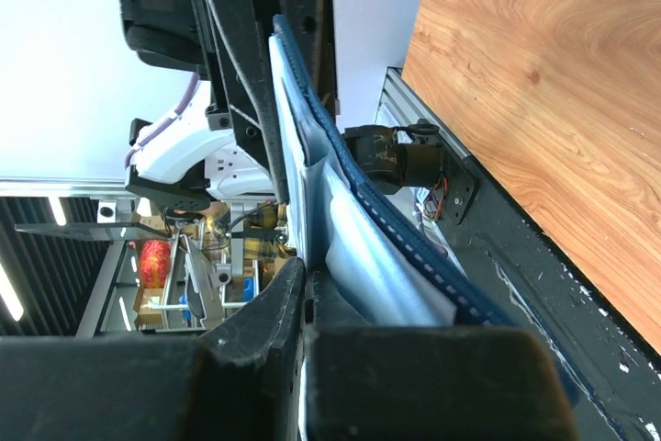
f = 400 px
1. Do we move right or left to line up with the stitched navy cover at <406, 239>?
Right.
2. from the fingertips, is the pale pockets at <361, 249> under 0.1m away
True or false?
True.
